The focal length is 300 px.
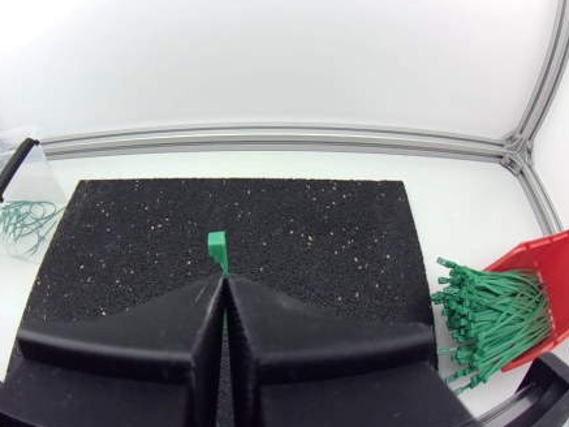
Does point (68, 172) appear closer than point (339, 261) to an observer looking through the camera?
No

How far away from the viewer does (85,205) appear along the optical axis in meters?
0.44

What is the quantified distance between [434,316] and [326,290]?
0.16 meters

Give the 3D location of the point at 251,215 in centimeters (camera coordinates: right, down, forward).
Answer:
(-4.8, 0.3, 44.0)

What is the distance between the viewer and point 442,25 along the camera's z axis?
0.38 meters

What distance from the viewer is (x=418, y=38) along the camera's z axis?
15.95 inches

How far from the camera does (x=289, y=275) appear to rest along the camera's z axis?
0.39 m

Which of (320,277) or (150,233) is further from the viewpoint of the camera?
(150,233)

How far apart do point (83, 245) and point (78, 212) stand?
78mm

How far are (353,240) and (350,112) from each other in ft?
0.84

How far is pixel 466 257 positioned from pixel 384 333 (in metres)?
0.47

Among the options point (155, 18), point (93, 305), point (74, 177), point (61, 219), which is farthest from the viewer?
point (74, 177)

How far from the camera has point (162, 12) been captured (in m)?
0.36

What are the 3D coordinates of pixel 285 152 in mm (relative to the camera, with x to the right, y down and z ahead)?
(4, -112, 543)

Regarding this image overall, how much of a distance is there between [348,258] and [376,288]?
0.06 metres

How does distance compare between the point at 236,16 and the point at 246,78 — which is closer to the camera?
the point at 236,16

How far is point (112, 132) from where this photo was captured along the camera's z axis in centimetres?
52.7

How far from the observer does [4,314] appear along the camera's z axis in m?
0.30

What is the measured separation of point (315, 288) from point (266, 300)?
0.31 metres

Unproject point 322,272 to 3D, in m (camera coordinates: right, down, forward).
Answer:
(0.052, 0.079, 0.389)

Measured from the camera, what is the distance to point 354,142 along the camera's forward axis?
0.54 metres

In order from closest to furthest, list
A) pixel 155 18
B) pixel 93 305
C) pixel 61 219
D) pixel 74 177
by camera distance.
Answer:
pixel 93 305
pixel 155 18
pixel 61 219
pixel 74 177

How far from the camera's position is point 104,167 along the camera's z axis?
513 mm
